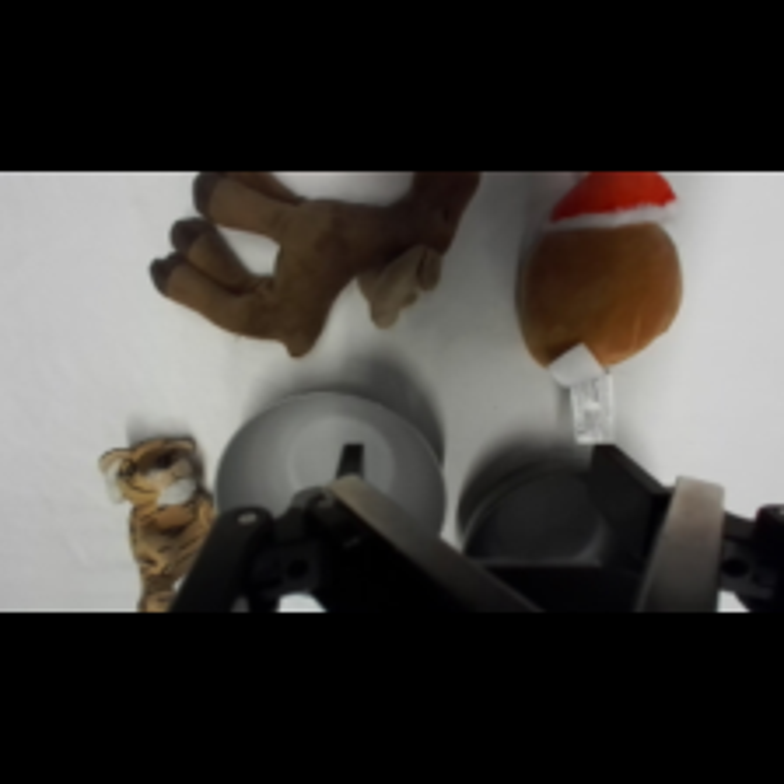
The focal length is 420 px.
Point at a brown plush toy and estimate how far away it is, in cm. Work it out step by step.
Pixel: (397, 253)
Edge pixels: (155, 264), (439, 264)
Size in pixels = 439 − 155 = 284 px
Actual size ≈ 19.6 cm
Distance = focal length × actual size ÷ size in pixels = 420 × 19.6 ÷ 284 = 29.0 cm
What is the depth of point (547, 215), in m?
0.311
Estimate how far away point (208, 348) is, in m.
0.345
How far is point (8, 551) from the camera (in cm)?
40.8
